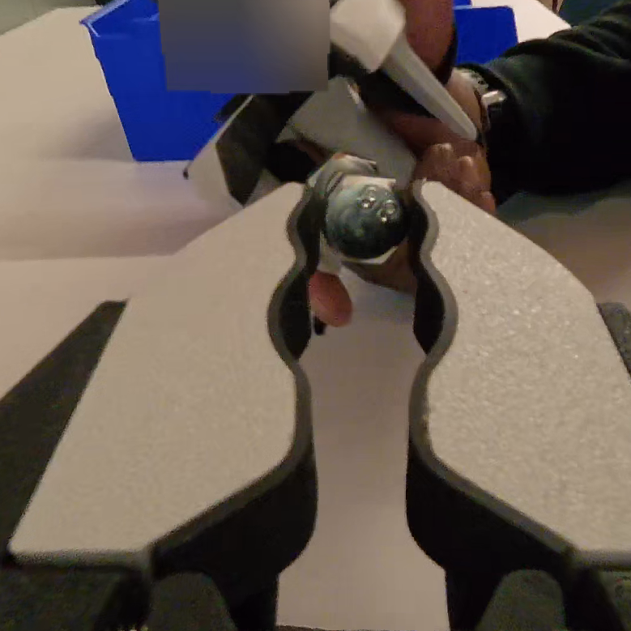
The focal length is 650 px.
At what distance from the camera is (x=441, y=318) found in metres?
0.094

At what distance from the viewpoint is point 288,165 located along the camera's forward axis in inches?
9.07

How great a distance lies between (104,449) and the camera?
7.7 centimetres

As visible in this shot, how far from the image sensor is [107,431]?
0.080 m

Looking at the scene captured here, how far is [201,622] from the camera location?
0.061 m

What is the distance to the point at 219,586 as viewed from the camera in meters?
0.073

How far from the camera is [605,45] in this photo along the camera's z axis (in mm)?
356

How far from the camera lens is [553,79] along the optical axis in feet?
1.138

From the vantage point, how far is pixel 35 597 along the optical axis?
0.065 m
